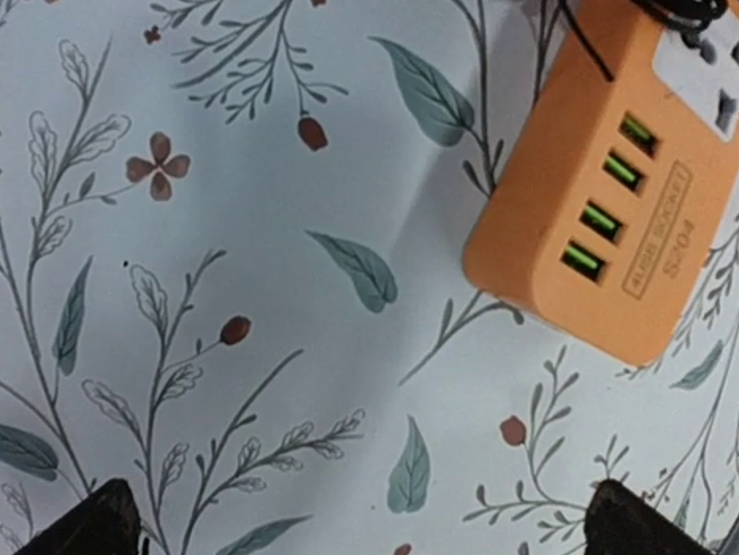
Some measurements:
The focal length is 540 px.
The spot at pixel (252, 192) is at a depth of 0.120 m.
Between the spot at pixel (252, 192) and the spot at pixel (227, 371), the distance is 0.044 m.
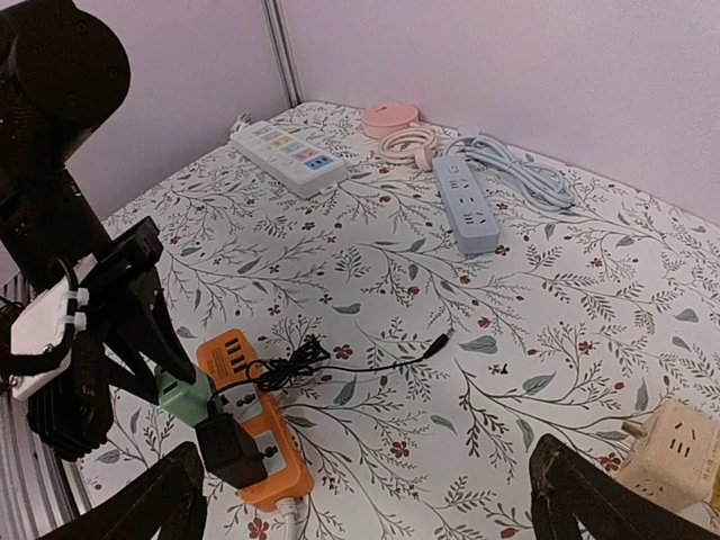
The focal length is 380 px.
The spot at pixel (162, 16) is at a depth of 0.563 m.
Between the spot at pixel (162, 16) and the spot at pixel (349, 430), the distance is 0.772 m.
